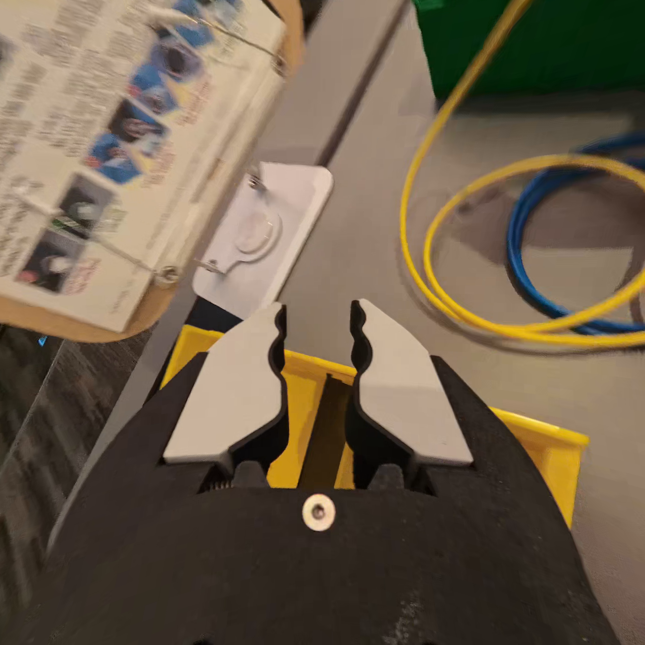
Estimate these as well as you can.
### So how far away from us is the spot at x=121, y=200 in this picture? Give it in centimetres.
19.7

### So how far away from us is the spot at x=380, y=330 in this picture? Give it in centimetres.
10.5

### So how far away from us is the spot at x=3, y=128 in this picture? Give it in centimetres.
16.0

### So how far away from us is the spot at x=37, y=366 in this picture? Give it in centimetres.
232.1

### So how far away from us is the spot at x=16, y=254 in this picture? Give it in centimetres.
17.5

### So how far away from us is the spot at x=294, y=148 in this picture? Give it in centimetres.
40.1

